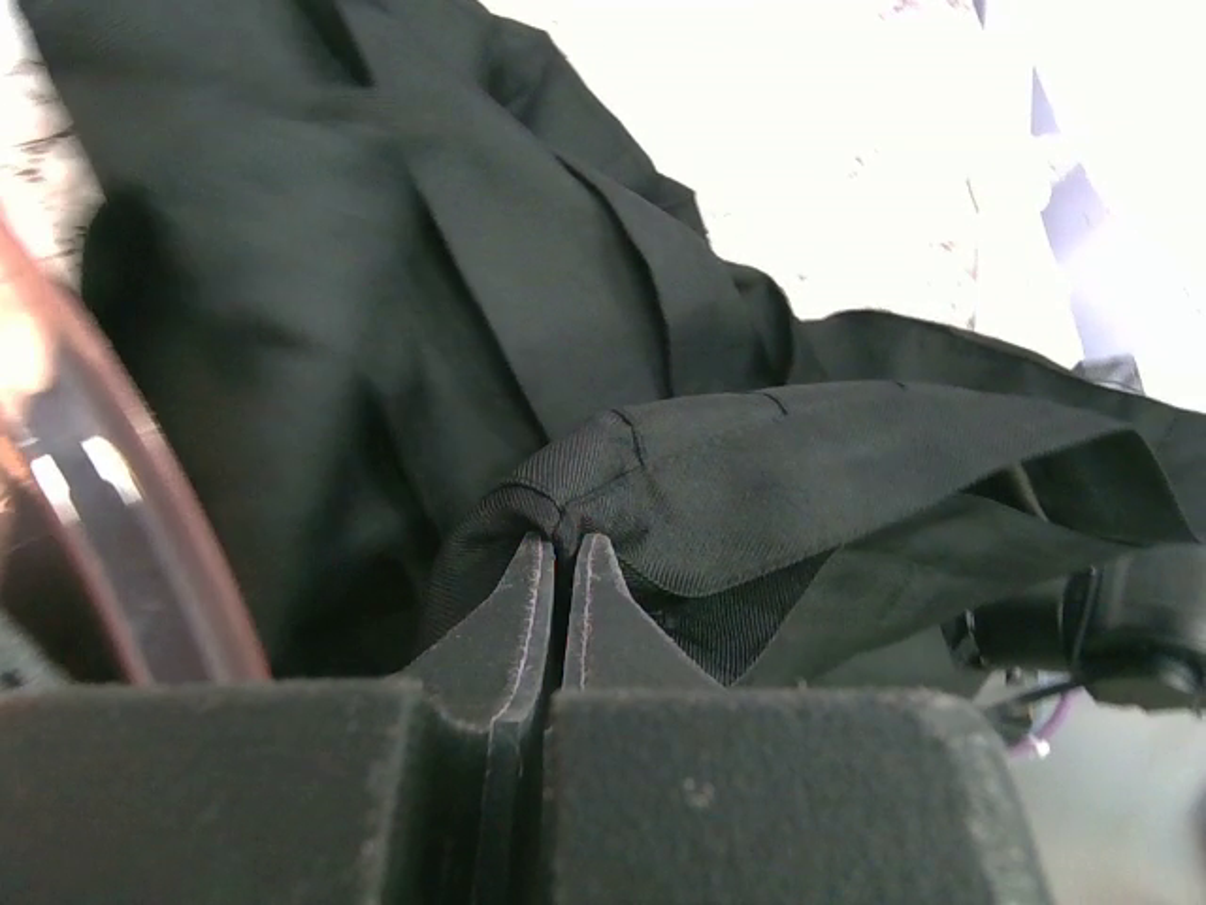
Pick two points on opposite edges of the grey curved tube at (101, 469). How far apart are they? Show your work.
Real span: about 2.5 cm
Endpoints: (41, 504), (160, 435)
Span in the image = sqrt((160 - 41)^2 + (504 - 435)^2) = 138 px
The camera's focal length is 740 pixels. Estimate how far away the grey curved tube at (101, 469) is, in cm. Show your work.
Distance = focal length * real span / span in the image = 740 * 2.5 / 138 = 13.4 cm
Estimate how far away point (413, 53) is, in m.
0.262
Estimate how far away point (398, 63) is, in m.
0.259
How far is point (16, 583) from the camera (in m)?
0.148
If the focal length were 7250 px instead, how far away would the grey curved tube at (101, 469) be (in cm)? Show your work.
Distance = focal length * real span / span in the image = 7250 * 2.5 / 138 = 131.3 cm
